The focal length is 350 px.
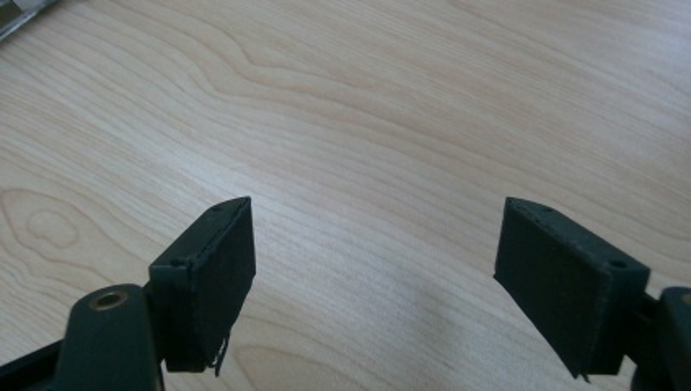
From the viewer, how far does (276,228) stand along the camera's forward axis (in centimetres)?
14.9

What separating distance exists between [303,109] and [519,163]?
10.7 cm

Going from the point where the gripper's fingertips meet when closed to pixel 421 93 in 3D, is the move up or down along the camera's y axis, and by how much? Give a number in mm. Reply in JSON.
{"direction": "up", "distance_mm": 62}

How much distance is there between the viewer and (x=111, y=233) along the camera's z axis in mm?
147

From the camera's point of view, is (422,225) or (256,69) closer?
(422,225)

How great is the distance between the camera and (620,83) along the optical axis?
190 mm

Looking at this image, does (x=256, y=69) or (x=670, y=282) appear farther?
(x=256, y=69)

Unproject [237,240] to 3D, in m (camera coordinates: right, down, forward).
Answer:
(-0.026, 0.011, 0.086)

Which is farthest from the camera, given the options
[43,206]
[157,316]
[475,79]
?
[475,79]

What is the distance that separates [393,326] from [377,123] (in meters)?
0.095

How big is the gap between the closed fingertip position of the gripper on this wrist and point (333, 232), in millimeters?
40

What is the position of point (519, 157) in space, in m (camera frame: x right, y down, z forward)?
(0.083, -0.019, 0.167)

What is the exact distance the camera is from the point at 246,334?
131 mm

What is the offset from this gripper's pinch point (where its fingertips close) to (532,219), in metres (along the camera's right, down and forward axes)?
(0.036, -0.003, -0.029)

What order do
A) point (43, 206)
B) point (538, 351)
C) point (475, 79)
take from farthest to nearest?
1. point (475, 79)
2. point (43, 206)
3. point (538, 351)

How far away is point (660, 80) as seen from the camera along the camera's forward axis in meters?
0.191

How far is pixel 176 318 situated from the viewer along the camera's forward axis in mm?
66

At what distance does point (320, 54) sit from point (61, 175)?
0.139 m

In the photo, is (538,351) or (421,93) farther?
(421,93)

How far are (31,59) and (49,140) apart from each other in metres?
0.060

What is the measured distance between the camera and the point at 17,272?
0.139 meters

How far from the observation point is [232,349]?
129mm

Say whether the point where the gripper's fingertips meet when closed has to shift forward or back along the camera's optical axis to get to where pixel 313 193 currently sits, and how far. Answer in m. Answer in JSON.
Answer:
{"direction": "forward", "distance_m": 0.044}

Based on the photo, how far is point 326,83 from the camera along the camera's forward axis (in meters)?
0.185

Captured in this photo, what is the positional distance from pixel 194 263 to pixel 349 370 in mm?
84

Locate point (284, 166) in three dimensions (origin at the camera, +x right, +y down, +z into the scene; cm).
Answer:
(-2.7, -1.3, 16.2)

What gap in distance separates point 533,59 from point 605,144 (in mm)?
61
